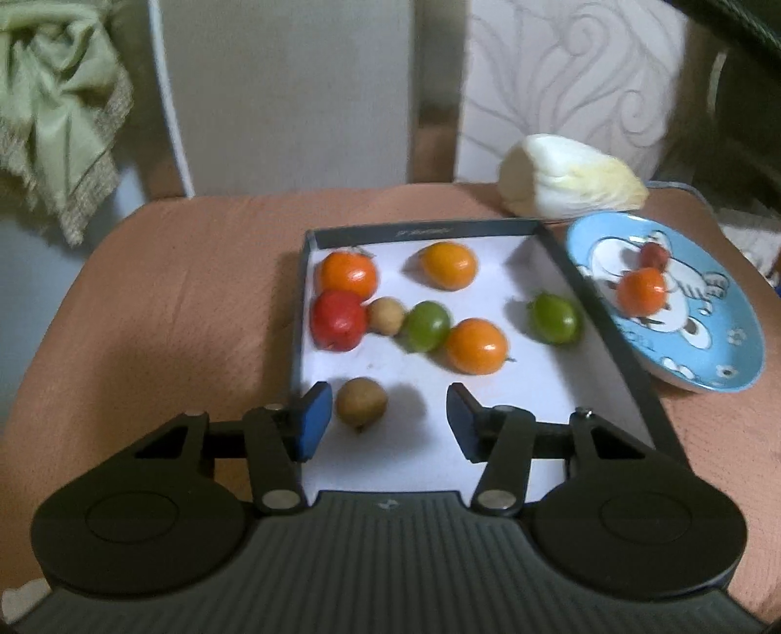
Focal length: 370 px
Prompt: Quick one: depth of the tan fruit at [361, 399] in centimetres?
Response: The depth is 16.6 cm.

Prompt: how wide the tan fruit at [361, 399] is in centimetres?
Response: Approximately 2.5 cm.

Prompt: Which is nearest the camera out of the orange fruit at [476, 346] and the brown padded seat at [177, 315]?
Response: That's the orange fruit.

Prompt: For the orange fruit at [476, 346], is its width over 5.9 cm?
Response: no

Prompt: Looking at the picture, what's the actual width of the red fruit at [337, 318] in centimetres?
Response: I'd say 3.1 cm.

